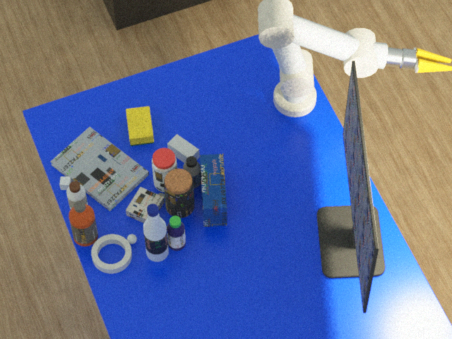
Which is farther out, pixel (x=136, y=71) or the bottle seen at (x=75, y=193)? Pixel (x=136, y=71) is more distant.
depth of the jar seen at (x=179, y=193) About 338 cm.
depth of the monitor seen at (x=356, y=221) Around 326 cm.
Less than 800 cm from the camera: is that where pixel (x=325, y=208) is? yes
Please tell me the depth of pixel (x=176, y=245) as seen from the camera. Pixel (x=176, y=245) sits about 341 cm away.
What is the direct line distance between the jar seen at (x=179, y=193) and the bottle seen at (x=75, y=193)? Roughly 29 cm in a straight line.
